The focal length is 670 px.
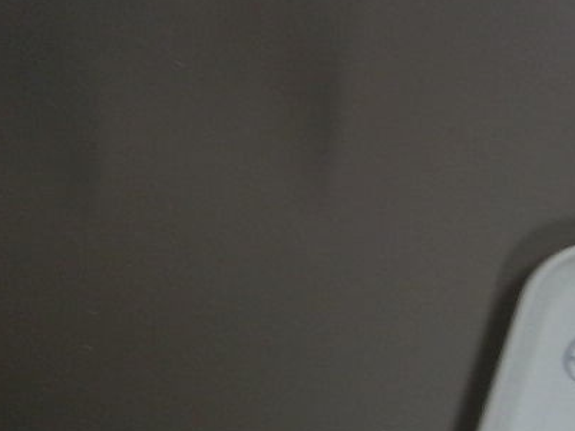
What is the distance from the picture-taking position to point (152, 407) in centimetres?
29.3

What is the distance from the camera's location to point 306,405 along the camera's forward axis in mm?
289

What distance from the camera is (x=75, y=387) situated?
0.964ft

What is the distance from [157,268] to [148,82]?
7.7 centimetres

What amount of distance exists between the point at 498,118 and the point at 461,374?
0.366ft

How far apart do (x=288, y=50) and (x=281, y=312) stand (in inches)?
4.34

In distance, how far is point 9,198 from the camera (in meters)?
0.288

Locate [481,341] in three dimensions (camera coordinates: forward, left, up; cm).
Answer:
(28.2, -8.4, -5.5)

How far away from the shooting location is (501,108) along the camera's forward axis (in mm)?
273

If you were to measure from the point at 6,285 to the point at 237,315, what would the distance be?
0.097 m

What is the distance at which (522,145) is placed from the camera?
0.900 ft

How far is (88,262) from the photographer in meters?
0.289

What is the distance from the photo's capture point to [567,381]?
280 millimetres

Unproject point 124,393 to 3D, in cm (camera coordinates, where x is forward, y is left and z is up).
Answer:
(29.3, 6.9, -7.6)

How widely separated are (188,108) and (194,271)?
0.068 meters

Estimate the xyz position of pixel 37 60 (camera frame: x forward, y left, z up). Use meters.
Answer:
(0.282, 0.101, 0.063)

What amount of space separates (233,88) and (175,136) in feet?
0.102

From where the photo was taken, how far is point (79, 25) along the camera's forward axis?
0.280 metres
